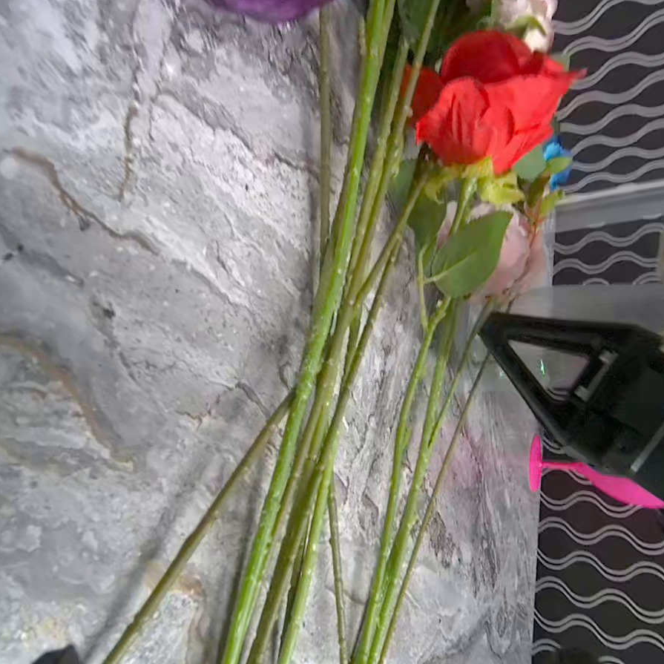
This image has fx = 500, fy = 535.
**Question:** Which way does the red rose at column 484, row 110 travel if it's shoved inward, toward the photo's middle, left or right?
**Answer:** Left.

**Question:** To centre the red rose at column 484, row 110 by extending the frame, which side should I extend, right or left?
**Answer:** Right.

